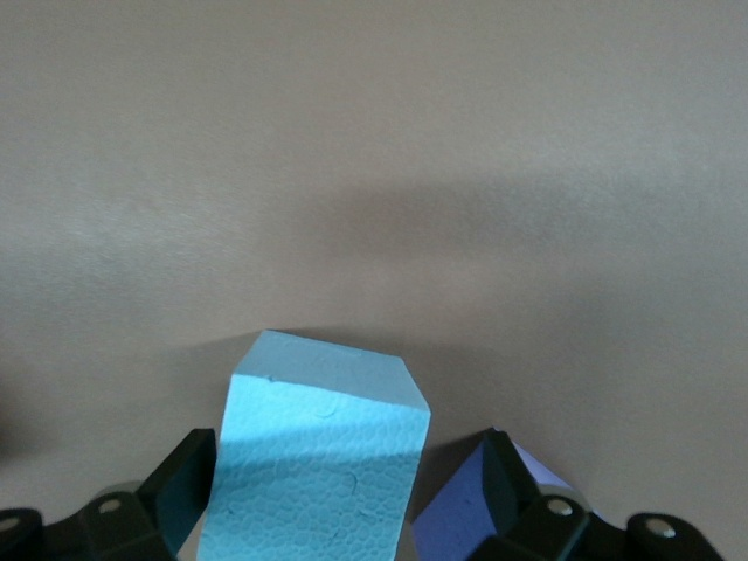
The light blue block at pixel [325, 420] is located 4 cm from the end effector's fingertips.
